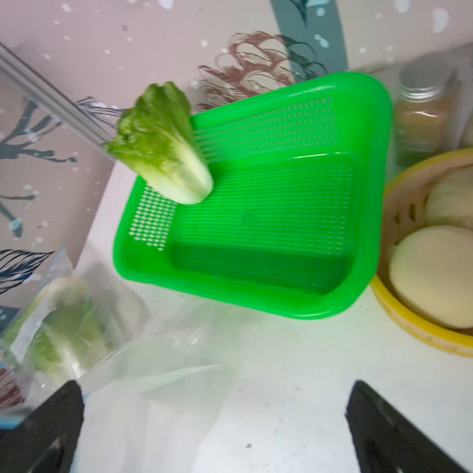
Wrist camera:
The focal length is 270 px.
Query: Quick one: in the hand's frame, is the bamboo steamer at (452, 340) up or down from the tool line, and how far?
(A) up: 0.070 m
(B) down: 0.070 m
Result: (B)
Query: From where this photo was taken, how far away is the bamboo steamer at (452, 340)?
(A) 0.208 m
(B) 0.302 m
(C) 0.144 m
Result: (A)
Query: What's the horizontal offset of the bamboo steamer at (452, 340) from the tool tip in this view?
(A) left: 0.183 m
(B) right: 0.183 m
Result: (B)
